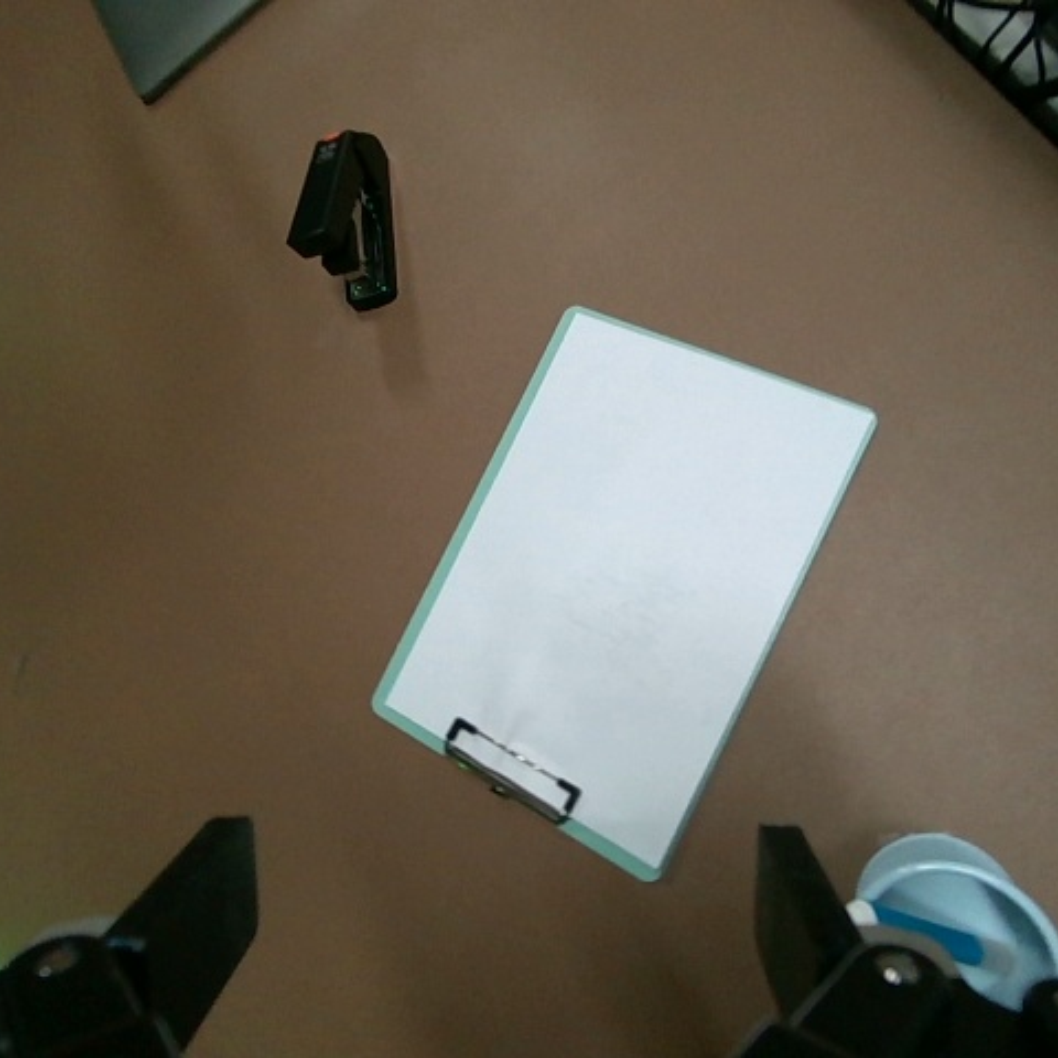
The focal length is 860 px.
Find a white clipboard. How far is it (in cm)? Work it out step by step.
Position in the image: (631, 640)
Edge pixels: (511, 799), (723, 358)
Size in the image = √((723 - 511)² + (799 - 358)²) = 489 px
Real size ≈ 30.8 cm
Distance = focal length · real size / size in the image = 860 · 30.8 / 489 = 54.2 cm
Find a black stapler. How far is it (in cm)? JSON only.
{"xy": [347, 221], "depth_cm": 59.6}
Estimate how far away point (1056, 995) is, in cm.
9.8
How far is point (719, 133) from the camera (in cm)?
58.2
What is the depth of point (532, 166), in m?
0.63
